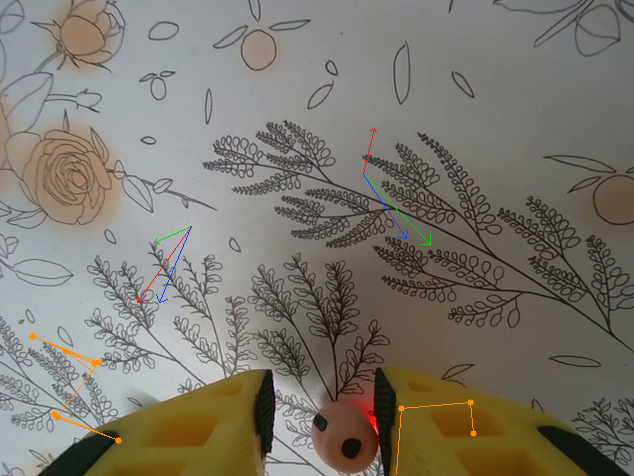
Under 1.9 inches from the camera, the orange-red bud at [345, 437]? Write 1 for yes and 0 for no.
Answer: 0
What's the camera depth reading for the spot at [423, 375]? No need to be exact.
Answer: 3 inches
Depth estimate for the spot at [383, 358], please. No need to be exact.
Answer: 4 inches
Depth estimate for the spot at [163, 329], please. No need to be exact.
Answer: 4 inches
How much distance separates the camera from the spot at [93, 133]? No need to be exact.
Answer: 4 inches
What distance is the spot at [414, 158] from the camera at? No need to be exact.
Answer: 4 inches
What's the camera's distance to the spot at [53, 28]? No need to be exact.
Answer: 4 inches
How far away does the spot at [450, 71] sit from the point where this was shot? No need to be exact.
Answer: 3 inches
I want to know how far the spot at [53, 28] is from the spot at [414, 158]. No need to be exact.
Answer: 4 inches
